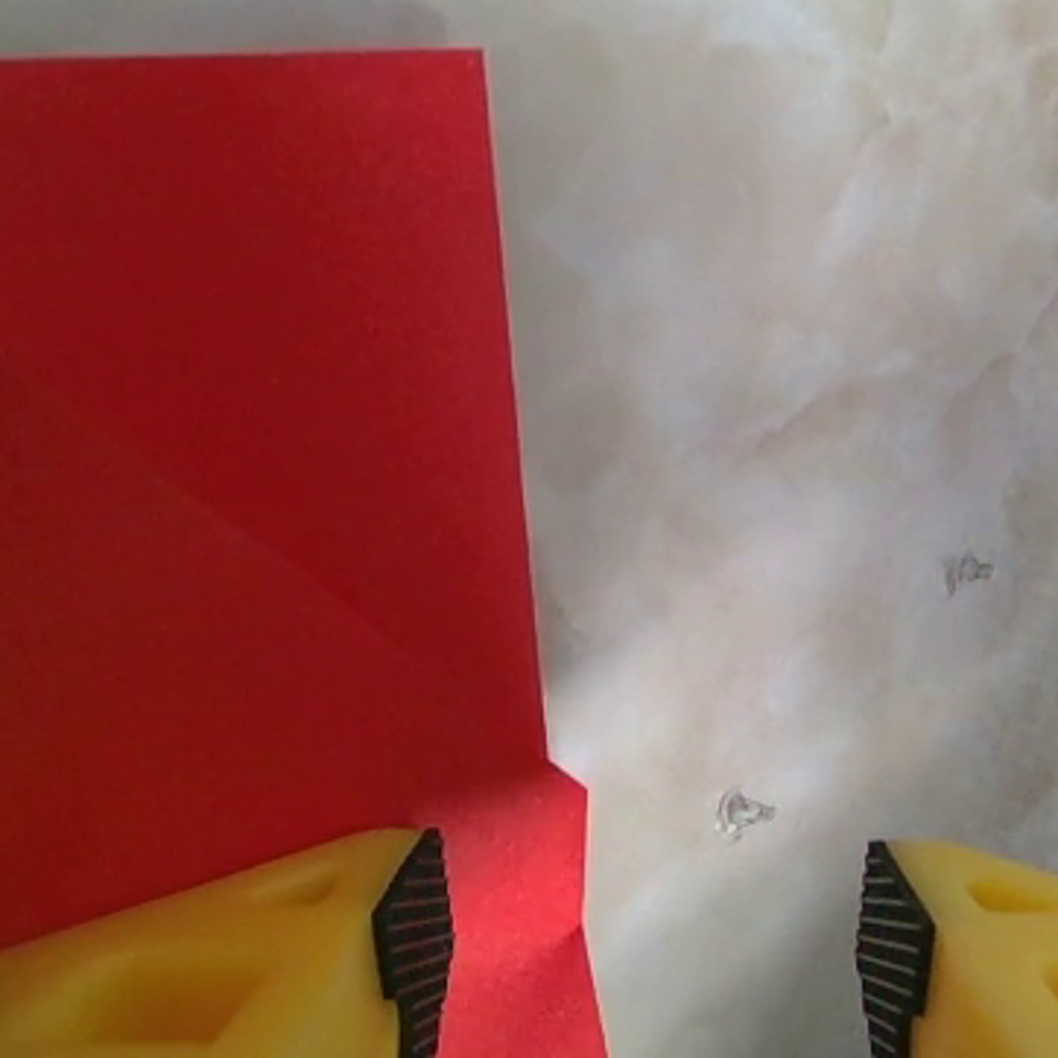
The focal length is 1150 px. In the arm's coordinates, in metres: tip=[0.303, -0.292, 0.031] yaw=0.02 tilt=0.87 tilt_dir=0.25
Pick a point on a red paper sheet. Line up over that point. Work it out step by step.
Red paper sheet: at (127, 527)
Spot straight below the gripper: (528, 822)
Gap right in the image ≈ -0.032 m
Gap up in the image ≈ 0.036 m
Image right, in the arm's axes = (cos(yaw), sin(yaw)) = (cos(0.02), sin(0.02)) = (1.000, 0.020)
Image up, in the arm's axes = (-sin(yaw), cos(yaw)) = (-0.020, 1.000)
Move = gap right × image right + gap up × image up = -0.032 × (1.000, 0.020) + 0.036 × (-0.020, 1.000) = (-0.033, 0.035) m
Goal = tip + move = (0.303, -0.292) + (-0.033, 0.035) = (0.270, -0.257) m
Distance to move = √((-0.033)² + 0.035²) = 0.048 m
Lined up already (within 0.02 m)? 0.048 ≥ 0.02, so no
